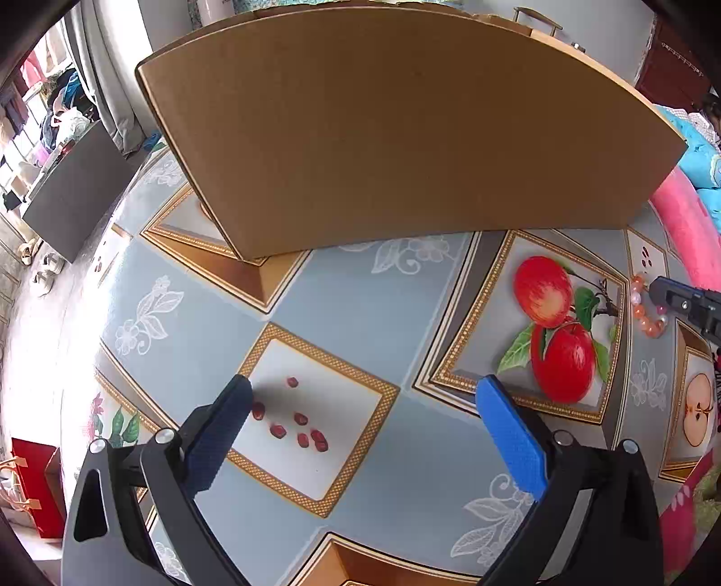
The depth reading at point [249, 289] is 13.2 cm.
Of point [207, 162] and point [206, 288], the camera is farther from point [206, 288].
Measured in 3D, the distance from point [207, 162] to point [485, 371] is 14.1 cm.
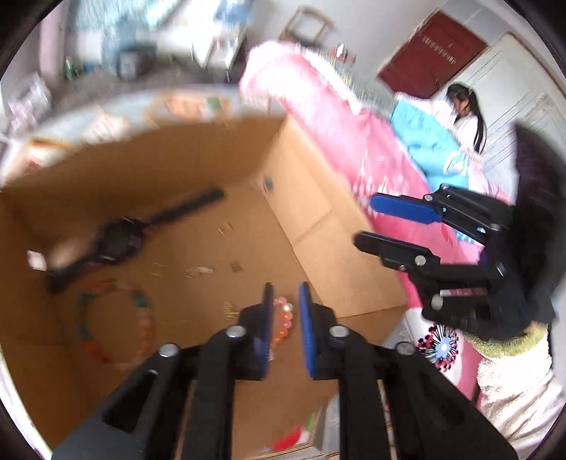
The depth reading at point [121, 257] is 16.4 cm.
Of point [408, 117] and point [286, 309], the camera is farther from point [408, 117].
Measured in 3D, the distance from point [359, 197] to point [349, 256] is 22.2 cm.
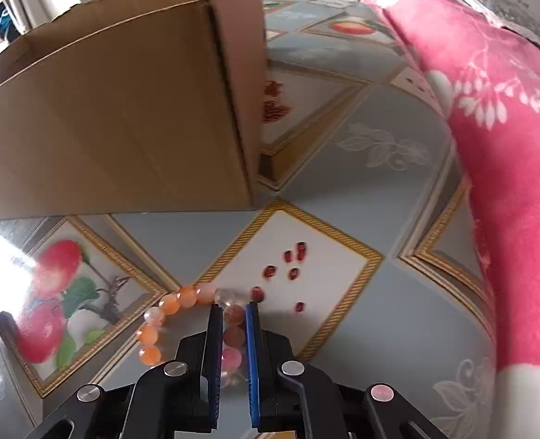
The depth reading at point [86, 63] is 7.0 cm.
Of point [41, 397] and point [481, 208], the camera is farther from point [481, 208].
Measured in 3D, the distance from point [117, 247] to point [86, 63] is 11.2 cm.
